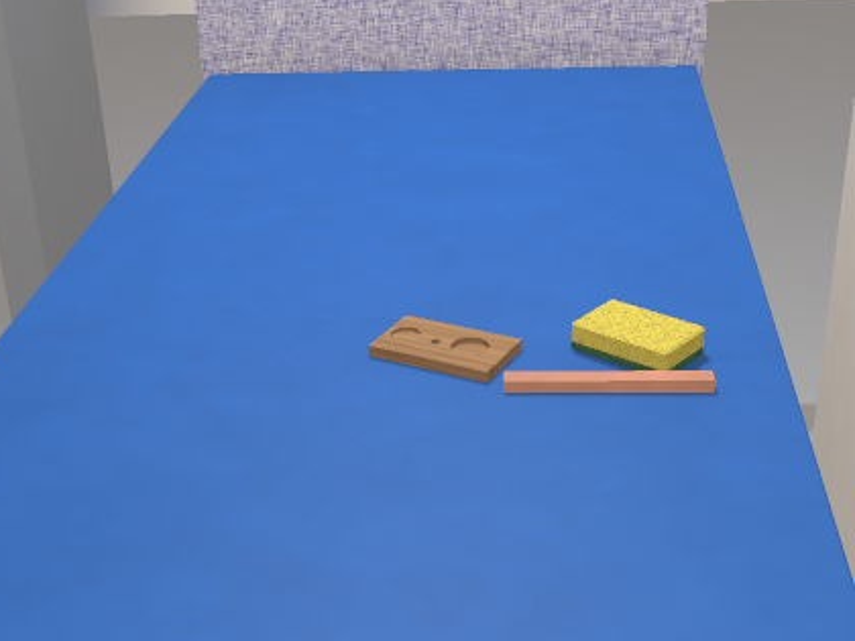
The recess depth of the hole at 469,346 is 0.5 cm.
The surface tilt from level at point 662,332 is 0°.
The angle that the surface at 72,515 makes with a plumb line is 90°.
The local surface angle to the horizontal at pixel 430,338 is 0°.
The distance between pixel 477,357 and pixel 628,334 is 12.7 cm.
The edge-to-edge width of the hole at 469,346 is 3.4 cm.
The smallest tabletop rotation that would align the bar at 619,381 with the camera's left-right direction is 3°.
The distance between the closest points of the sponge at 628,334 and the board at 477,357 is 4.2 cm.
